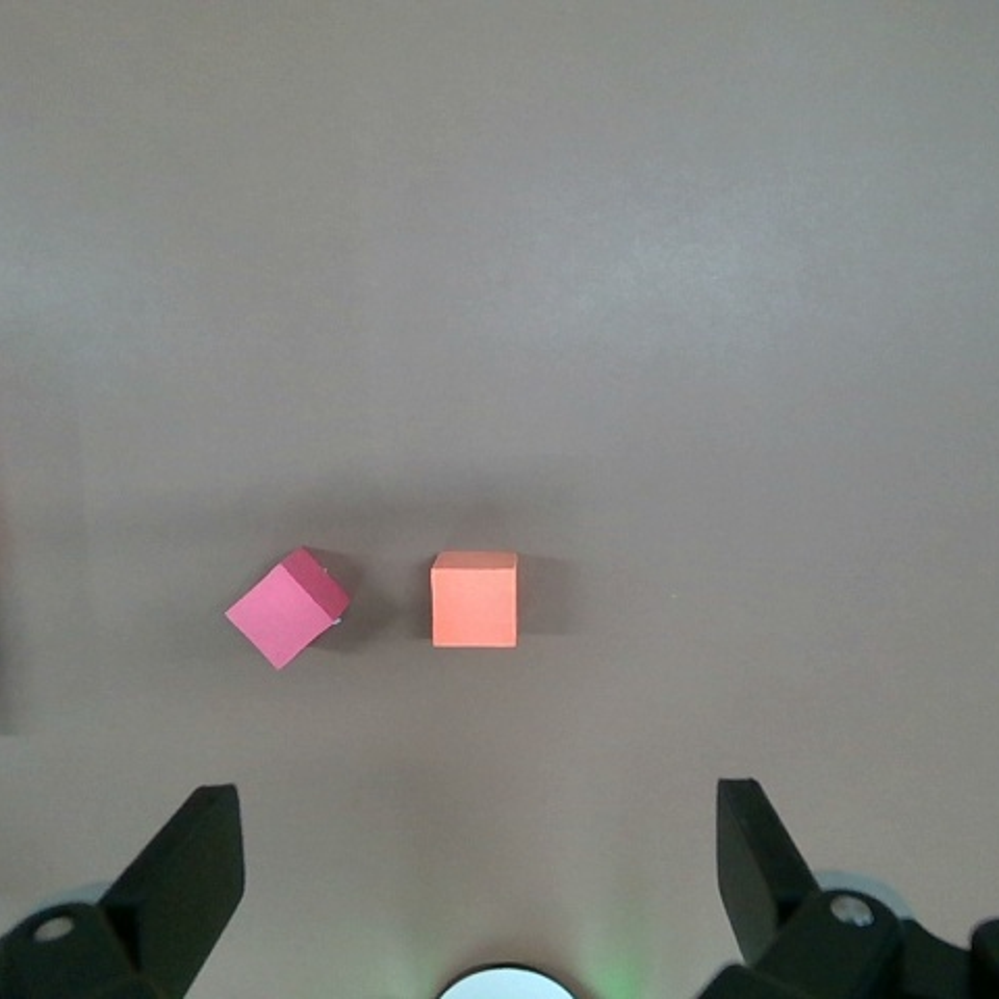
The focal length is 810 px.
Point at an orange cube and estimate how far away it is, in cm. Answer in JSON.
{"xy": [475, 583], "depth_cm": 59.1}
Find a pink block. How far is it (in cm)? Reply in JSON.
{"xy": [290, 608], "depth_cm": 59.2}
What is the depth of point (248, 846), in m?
0.69
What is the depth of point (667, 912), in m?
0.70
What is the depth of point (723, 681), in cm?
66.3
